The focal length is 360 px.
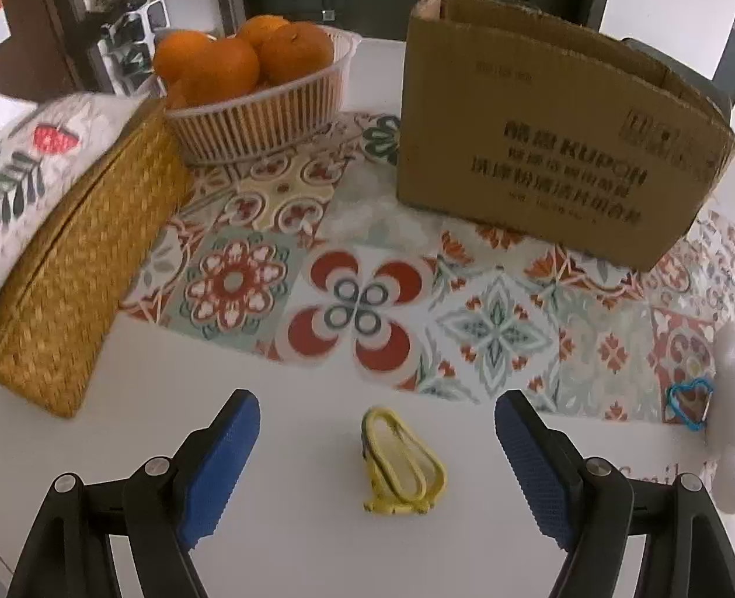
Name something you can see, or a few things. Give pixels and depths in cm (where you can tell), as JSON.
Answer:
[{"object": "open cardboard box", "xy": [551, 137], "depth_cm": 18.5}, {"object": "floral cushion", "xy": [2, 207]}, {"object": "woven yellow basket", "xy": [78, 277], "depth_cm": 18.9}]

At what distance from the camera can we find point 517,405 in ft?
0.315

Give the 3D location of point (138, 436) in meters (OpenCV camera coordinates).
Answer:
(-0.151, 0.090, 0.189)

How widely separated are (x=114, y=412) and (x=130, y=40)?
5.894 feet

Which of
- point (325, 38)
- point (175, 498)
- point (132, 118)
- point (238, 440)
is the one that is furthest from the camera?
point (325, 38)

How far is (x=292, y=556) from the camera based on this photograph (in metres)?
0.156

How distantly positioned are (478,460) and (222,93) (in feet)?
1.080

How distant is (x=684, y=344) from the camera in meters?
0.211

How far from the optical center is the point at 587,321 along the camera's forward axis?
22.6 centimetres

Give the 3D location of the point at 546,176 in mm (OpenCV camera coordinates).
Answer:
(120, -83, 211)

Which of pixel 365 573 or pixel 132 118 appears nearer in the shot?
pixel 365 573

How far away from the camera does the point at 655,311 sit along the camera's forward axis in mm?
228

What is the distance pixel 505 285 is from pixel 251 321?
0.586ft

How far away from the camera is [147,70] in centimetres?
119.6

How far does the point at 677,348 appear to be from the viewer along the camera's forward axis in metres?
0.209

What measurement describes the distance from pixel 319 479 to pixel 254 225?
19.8 centimetres

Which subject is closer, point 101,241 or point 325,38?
point 101,241

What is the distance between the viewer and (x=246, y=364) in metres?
0.216
